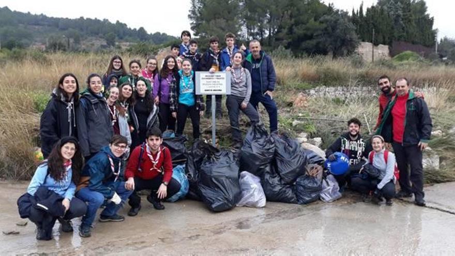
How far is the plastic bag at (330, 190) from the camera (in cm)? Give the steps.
Edges: (329, 174), (329, 202)
Actual size ≈ 36.0 cm
Size in the image = 202 - 174 = 28 px
Focal length ≈ 420 px
Depth = focal length · actual size / size in the image = 420 · 36.0 / 28 = 540.0 cm
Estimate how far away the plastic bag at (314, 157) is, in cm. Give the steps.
Edges: (306, 159), (324, 159)
Actual size ≈ 25.2 cm
Size in the image = 324 - 306 = 18 px
Depth = focal length · actual size / size in the image = 420 · 25.2 / 18 = 588.0 cm
